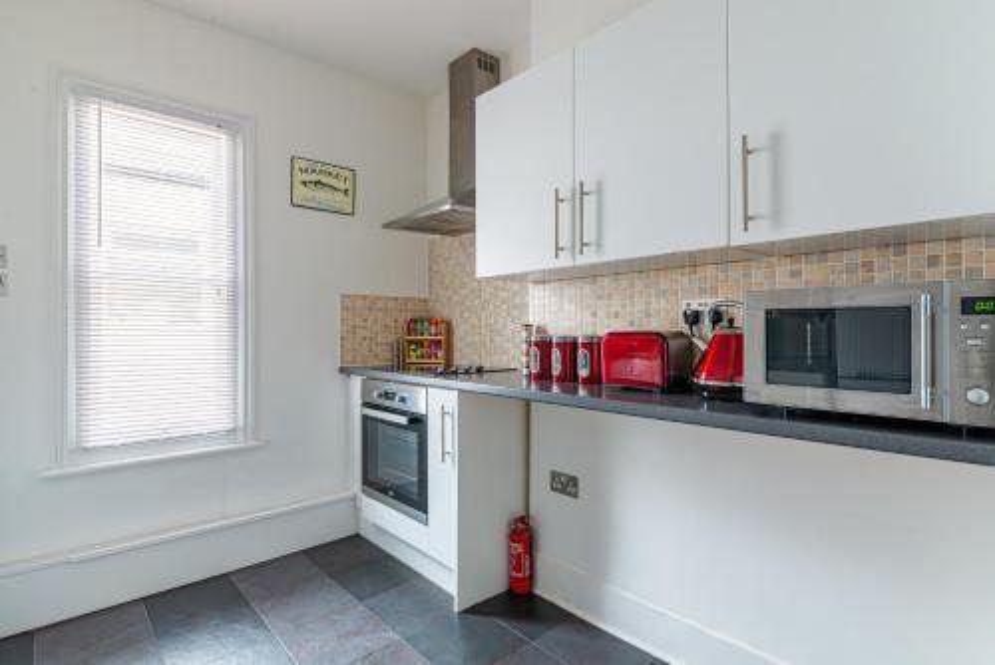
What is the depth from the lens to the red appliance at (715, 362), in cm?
150.4
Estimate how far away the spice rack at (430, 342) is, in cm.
314.5
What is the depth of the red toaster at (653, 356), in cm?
171.7
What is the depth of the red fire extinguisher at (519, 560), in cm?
227.7
